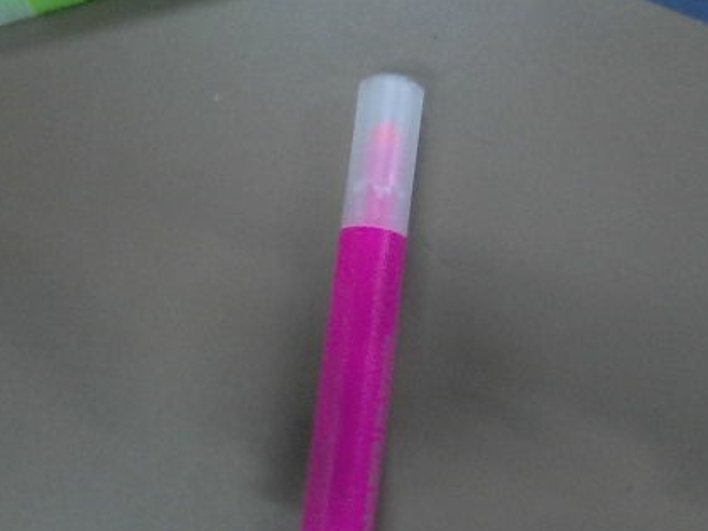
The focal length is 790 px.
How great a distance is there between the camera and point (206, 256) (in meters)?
0.186

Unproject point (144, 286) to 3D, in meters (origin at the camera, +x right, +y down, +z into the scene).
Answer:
(-0.049, 0.005, 0.185)

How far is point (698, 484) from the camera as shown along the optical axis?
17.6 cm

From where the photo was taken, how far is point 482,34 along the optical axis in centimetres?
19.3

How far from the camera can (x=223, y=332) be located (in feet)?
0.602

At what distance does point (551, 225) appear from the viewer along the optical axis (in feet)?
0.609

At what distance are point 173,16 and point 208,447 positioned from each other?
105 mm

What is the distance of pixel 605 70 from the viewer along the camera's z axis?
19.1 cm

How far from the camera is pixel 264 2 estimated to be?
0.638ft

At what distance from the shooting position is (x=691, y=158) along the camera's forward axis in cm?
18.7

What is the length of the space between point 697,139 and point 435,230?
0.066 metres

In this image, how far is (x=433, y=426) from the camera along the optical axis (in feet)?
0.589

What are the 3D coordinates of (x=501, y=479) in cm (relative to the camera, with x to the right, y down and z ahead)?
(3.3, 4.9, 17.7)

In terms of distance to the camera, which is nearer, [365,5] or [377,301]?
[377,301]

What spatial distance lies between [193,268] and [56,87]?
5.6 centimetres

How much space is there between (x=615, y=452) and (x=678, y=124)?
3.11 inches

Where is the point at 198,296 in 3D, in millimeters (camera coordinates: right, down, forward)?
(-37, 7, 185)

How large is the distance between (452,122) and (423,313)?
0.047 metres
